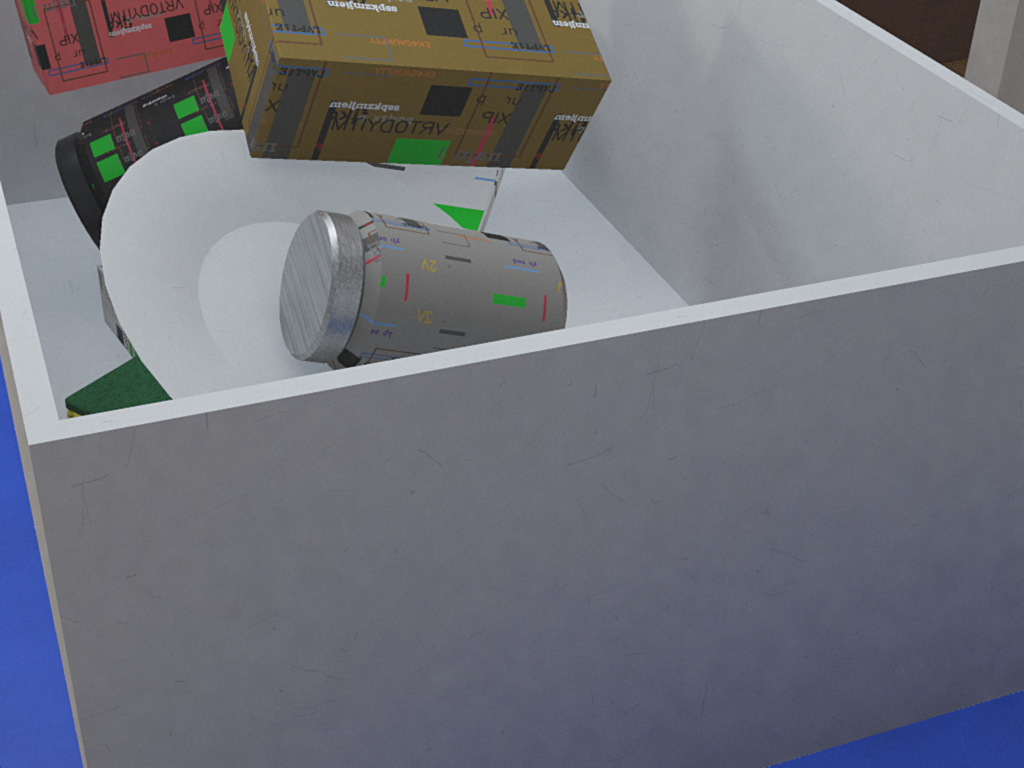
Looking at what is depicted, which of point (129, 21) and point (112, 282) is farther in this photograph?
point (129, 21)

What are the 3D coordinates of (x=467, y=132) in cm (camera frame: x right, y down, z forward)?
(-2.2, -12.5, 73.5)

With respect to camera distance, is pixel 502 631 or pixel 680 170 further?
pixel 680 170

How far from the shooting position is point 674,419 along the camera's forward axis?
0.474 m

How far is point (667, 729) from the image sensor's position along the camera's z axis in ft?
1.830

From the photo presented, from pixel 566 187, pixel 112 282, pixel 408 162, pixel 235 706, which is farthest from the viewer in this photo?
pixel 566 187

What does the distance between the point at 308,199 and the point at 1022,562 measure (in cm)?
36.7

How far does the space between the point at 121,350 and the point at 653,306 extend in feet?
1.020

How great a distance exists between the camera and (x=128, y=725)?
456 millimetres

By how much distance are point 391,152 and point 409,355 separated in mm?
143

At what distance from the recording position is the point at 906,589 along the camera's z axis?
0.567 m

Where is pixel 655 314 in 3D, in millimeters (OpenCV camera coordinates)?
(44, -21, 458)

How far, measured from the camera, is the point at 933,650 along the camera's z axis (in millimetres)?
595

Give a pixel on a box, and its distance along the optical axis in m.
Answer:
(414, 80), 0.694 m

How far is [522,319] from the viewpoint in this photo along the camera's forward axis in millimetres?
647

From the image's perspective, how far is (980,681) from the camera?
2.034 feet

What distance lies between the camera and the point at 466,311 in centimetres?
63.4

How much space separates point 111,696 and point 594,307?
49.2 cm
